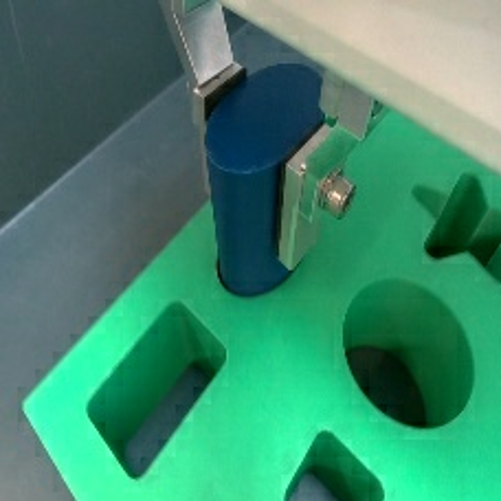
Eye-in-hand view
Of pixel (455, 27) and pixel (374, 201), pixel (374, 201) is lower.
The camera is eighteen centimetres above the table.
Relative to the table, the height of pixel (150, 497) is five centimetres.
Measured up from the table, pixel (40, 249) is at zero centimetres.
